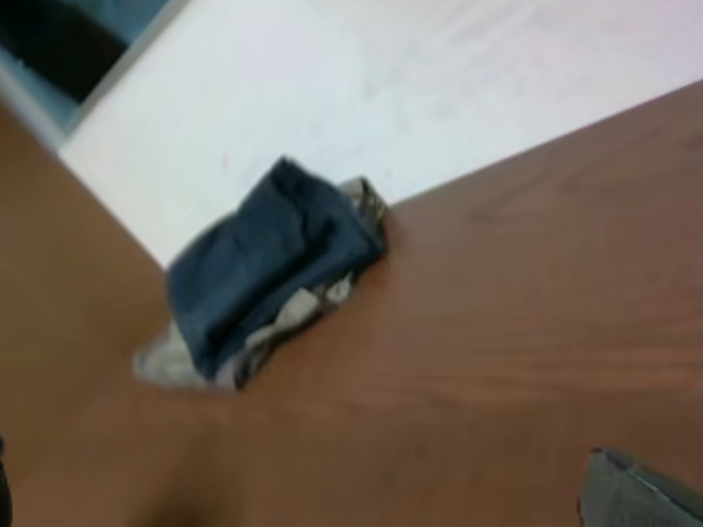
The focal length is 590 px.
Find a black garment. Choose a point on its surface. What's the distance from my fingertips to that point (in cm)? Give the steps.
Where the fingertips would meet: at (288, 501), depth ~ 9.5 cm
Black garment: at (292, 241), depth ~ 66.3 cm
Ahead = object depth - fingertip depth = 66.3 - 9.5 = 56.8 cm
Right of the fingertips ~ 0.3 cm
Down from the fingertips ~ -8.6 cm
Straight-line distance = sqrt(ahead**2 + right**2 + down**2) = sqrt(56.8**2 + 0.3**2 + (-8.6)**2) = 57.4 cm
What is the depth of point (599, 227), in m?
0.423
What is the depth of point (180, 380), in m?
0.724
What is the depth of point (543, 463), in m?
0.306
